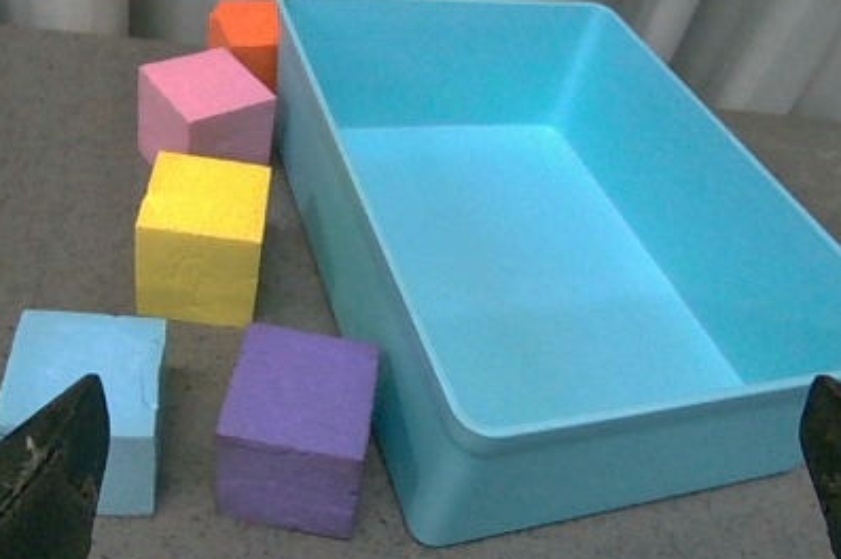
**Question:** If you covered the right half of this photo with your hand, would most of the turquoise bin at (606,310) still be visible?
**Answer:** no

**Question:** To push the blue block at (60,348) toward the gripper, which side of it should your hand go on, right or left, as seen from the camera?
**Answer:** left

